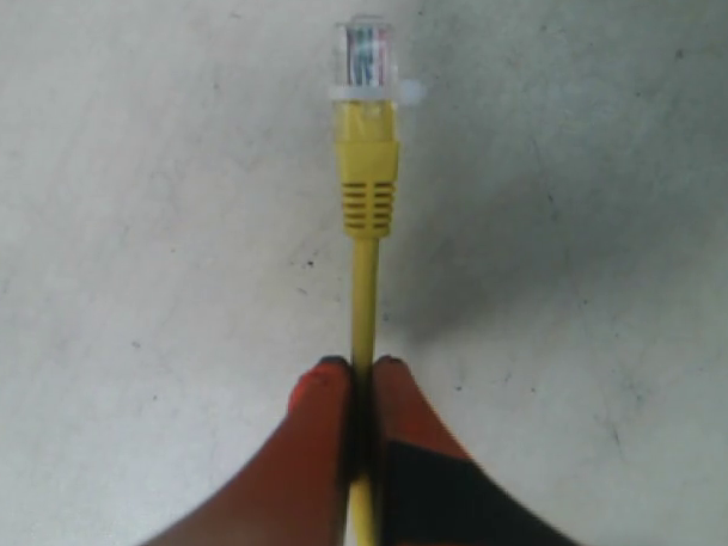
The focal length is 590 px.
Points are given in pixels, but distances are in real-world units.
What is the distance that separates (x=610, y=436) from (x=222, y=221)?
0.354 ft

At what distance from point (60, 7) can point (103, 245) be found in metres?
0.057

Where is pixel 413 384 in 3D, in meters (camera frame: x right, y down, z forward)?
(0.008, 0.019, 0.103)

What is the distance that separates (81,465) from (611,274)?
137 millimetres

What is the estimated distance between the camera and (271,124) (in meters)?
0.139

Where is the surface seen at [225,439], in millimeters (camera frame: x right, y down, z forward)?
(-34, 41, 148)

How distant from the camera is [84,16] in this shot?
0.448 feet

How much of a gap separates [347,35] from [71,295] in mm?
95

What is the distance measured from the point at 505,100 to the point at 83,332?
116mm

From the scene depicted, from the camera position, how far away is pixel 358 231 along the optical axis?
105mm

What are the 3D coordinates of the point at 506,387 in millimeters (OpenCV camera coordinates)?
(35, 28, 146)

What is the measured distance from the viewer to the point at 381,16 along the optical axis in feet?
0.447

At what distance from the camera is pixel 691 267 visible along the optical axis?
0.470ft

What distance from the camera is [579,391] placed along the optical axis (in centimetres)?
14.6

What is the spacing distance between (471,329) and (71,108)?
110 mm

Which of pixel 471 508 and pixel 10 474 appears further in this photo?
pixel 10 474

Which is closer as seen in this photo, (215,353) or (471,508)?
(471,508)

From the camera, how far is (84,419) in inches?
5.79

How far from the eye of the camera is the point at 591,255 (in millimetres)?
143

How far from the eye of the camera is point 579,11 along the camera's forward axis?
13.6 centimetres

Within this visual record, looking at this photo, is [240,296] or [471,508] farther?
[240,296]
